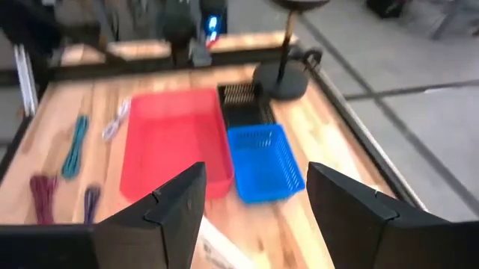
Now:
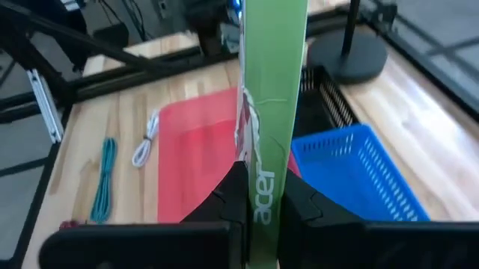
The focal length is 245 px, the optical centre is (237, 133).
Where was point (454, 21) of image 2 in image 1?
[383, 73]
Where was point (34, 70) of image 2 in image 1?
[21, 45]
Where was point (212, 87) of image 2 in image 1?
[176, 87]
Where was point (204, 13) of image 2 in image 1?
[178, 29]
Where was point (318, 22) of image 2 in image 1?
[266, 53]
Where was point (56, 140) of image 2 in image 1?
[30, 110]
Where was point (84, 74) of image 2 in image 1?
[62, 59]
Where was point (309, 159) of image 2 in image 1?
[240, 146]
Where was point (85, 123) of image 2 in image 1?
[60, 101]
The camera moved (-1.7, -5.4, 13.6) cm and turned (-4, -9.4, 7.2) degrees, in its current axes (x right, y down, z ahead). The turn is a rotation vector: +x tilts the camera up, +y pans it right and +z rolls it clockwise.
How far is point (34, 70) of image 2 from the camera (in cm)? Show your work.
In image 1: (21, 45)
Lens distortion: small
Without the rotation = (21, 45) rotated by (4, 9.4, -7.2) degrees = (71, 60)
Parallax in x = 71 - 34 = 37 px
Pixels from centre = 71 - 237 = -166 px
Depth = (focal length × move right - pixels from centre × move ahead) / parallax = (245 × (-1.7) - (-166) × 13.6) / 37 = (-416.5 - (-2257.6)) / 37 = 1841.1 / 37 = 49.8 cm
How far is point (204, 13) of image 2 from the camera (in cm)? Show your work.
In image 1: (178, 29)
Lens distortion: small
Without the rotation = (178, 29) rotated by (4, 9.4, -7.2) degrees = (204, 18)
Parallax in y = 18 - 13 = 5 px, too small to triangulate
Depth by eye ≈ 49.4 cm
